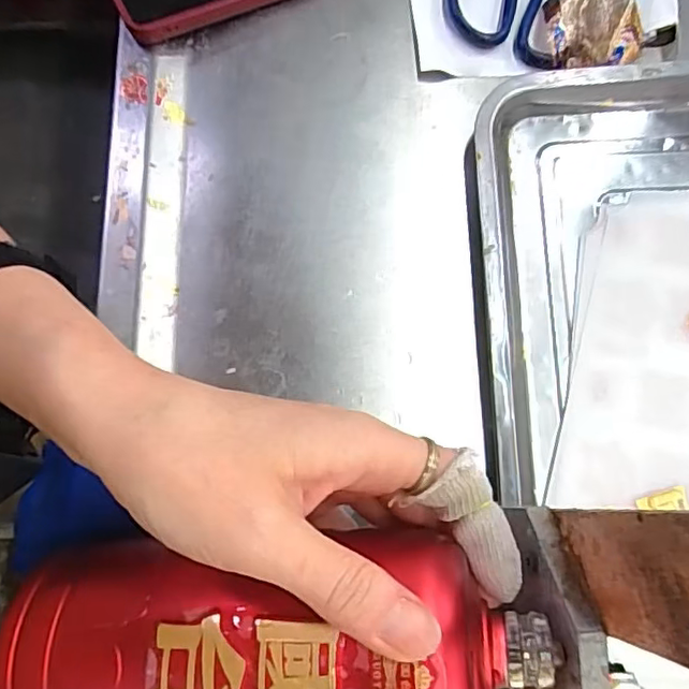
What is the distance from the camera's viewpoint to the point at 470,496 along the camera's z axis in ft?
0.691

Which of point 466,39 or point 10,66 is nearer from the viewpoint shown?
point 466,39

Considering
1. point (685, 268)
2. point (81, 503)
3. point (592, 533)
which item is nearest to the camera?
point (592, 533)

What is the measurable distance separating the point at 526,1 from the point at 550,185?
0.444 ft

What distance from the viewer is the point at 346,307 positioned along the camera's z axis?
0.351 meters

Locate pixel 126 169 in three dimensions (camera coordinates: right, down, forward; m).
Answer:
(-0.128, -0.103, 0.366)

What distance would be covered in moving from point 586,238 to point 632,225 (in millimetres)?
29

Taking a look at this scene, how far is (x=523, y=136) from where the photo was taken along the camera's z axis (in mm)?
375

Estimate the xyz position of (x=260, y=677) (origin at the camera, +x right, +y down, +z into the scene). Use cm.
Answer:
(-2.6, 10.2, 18.2)

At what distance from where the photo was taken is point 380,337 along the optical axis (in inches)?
13.73

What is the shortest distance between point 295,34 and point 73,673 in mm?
373

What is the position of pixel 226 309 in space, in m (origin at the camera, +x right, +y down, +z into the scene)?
(-0.067, -0.020, 0.350)

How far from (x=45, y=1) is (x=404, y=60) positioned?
0.977 m

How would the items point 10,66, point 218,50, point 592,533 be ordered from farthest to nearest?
point 10,66 > point 218,50 > point 592,533

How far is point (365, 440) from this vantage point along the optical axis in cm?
19.7

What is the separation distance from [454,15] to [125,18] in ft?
0.677

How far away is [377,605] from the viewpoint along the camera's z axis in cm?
17.6

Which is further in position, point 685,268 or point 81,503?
point 685,268

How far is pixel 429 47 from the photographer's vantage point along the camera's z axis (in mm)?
395

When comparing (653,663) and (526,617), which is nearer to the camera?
(526,617)

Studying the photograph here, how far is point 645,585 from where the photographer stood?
0.553 ft

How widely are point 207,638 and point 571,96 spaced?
0.354m

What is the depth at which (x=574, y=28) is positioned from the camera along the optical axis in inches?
15.25
